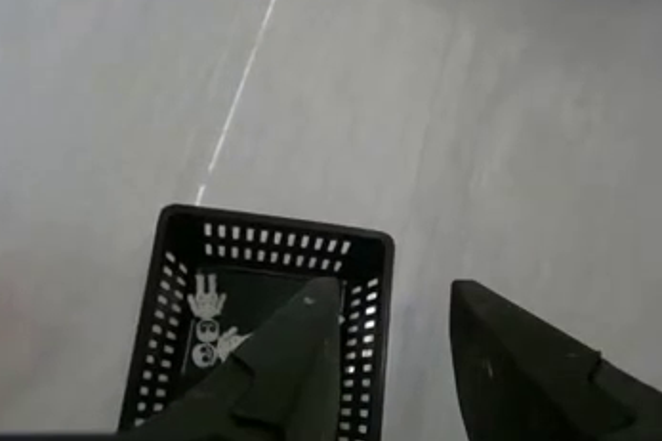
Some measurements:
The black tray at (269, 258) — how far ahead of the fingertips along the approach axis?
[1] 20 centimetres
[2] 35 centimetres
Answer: [1]
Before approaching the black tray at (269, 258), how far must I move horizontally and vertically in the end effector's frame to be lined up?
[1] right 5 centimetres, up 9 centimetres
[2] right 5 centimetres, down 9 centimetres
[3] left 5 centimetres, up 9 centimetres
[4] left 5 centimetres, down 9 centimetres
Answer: [4]
